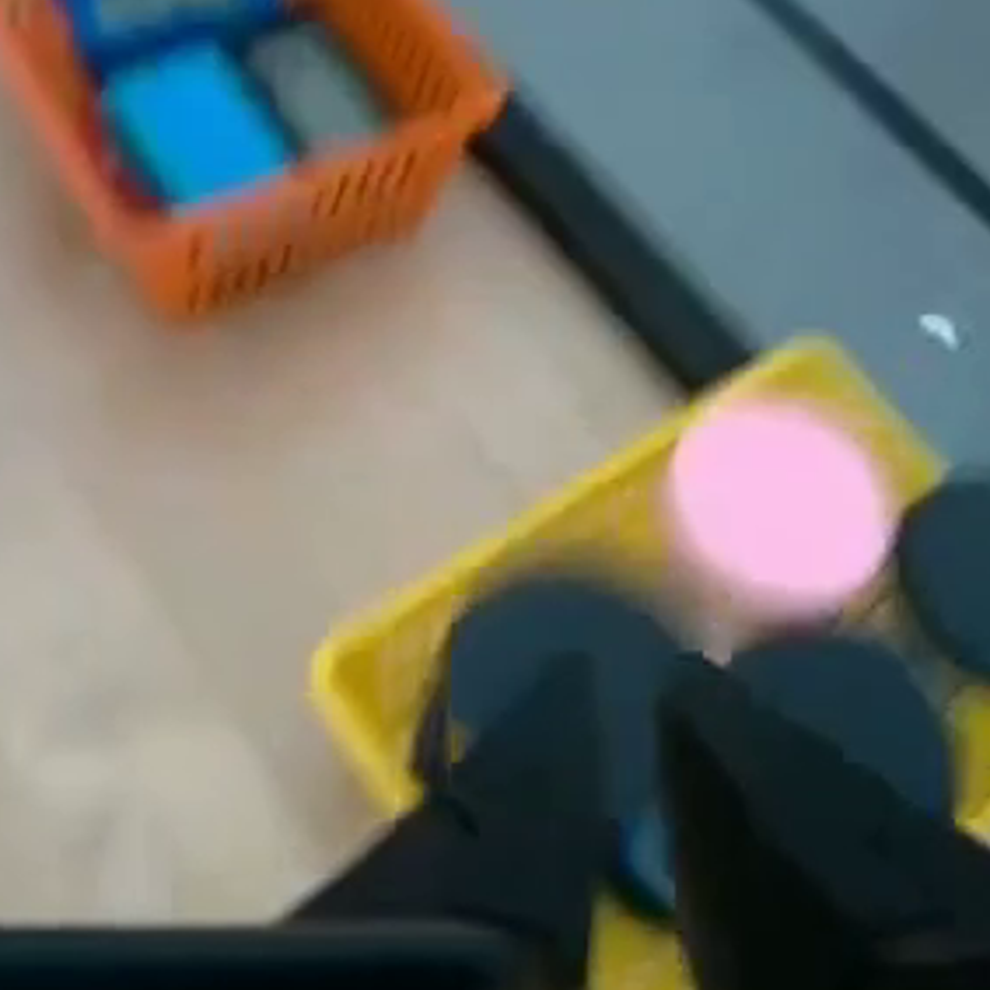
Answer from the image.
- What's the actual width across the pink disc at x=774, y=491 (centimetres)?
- 4.4cm
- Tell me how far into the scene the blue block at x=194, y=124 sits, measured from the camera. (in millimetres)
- 316mm
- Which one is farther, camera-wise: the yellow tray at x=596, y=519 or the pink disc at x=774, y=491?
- the yellow tray
